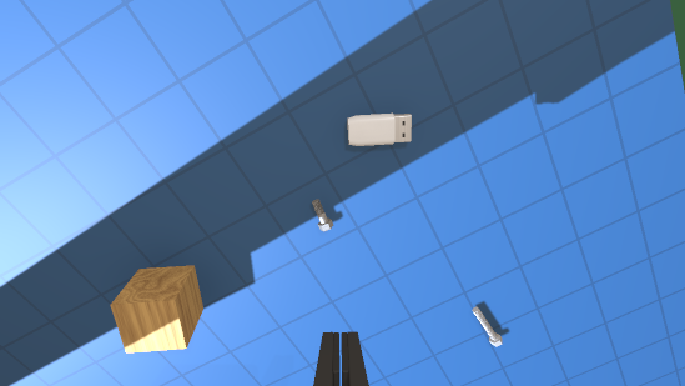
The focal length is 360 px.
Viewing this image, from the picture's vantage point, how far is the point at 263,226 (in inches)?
10.69

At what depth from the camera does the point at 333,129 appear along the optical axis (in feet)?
0.812

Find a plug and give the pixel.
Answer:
(379, 129)

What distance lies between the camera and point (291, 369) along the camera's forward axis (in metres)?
0.326

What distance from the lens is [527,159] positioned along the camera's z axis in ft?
0.870

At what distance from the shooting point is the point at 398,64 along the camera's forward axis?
0.234 metres

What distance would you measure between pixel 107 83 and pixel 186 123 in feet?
0.168

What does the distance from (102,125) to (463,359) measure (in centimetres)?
34.7

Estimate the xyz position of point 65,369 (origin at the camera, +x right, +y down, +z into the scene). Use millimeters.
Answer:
(-235, 149, 309)

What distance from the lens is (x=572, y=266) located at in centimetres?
30.5

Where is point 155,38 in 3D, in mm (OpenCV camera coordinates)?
(-114, -94, 219)

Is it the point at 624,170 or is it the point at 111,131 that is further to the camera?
the point at 624,170

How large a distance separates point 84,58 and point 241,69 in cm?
9.4

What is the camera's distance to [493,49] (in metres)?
0.235

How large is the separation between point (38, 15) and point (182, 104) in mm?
91

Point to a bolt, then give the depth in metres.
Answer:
(323,219), 0.264 metres

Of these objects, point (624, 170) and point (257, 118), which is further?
point (624, 170)

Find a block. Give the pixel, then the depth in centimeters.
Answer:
[159, 309], 24.3 centimeters

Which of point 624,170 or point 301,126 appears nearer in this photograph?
point 301,126

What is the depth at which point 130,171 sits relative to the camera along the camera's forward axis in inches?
9.81
